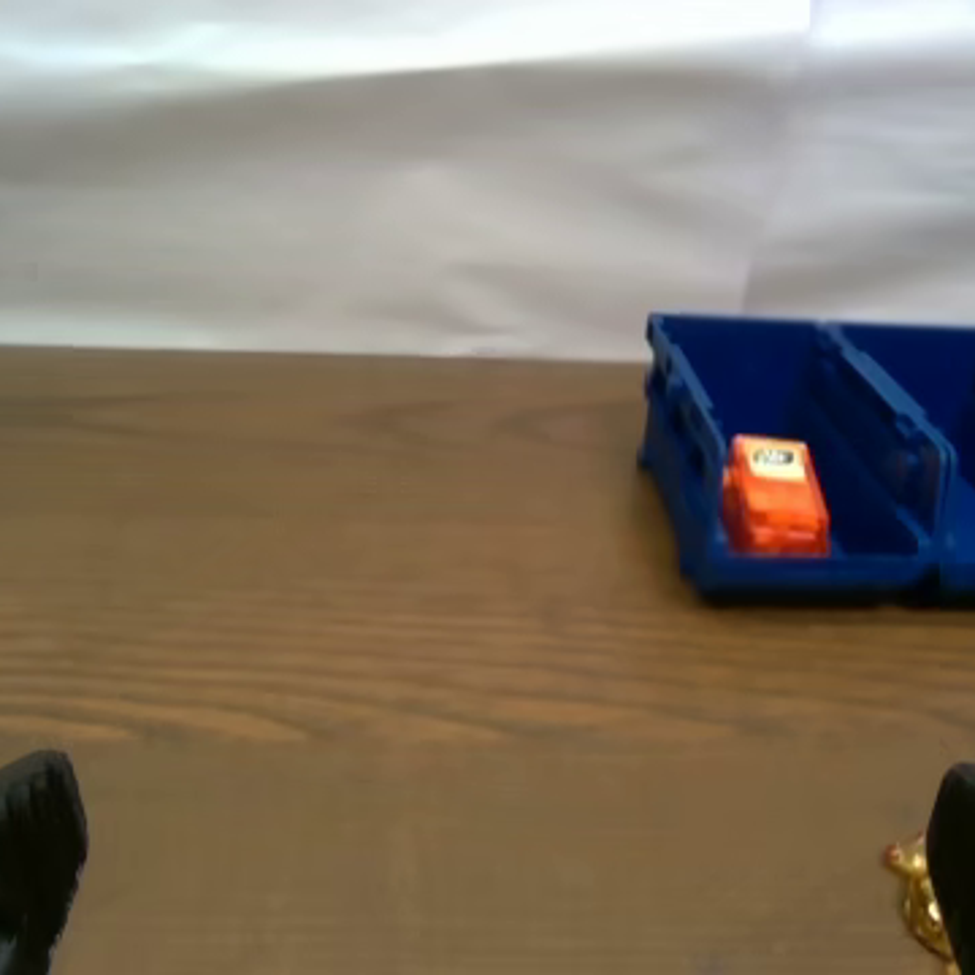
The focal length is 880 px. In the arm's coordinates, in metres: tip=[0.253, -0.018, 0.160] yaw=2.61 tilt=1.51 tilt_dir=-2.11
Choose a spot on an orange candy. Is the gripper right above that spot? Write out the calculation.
Orange candy: at (773, 502)
Where the gripper would land: below the picture
Error right in the picture ≈ 0.117 m
Error up in the picture ≈ 0.278 m
Picture right, in the arm's axes = (cos(yaw), sin(yaw)) = (cos(2.61), sin(2.61)) = (-0.862, 0.507)
Picture up, in the arm's axes = (-sin(yaw), cos(yaw)) = (-0.507, -0.862)
Move = error right × picture right + error up × picture up = 0.117 × (-0.862, 0.507) + 0.278 × (-0.507, -0.862) = (-0.242, -0.180) m
Target = tip + move = (0.253, -0.018) + (-0.242, -0.180) = (0.011, -0.198) m
Length of the move = √((-0.242)² + (-0.180)²) = 0.302 m
Lined up (within 0.02 m)? 0.302 ≥ 0.02, so no
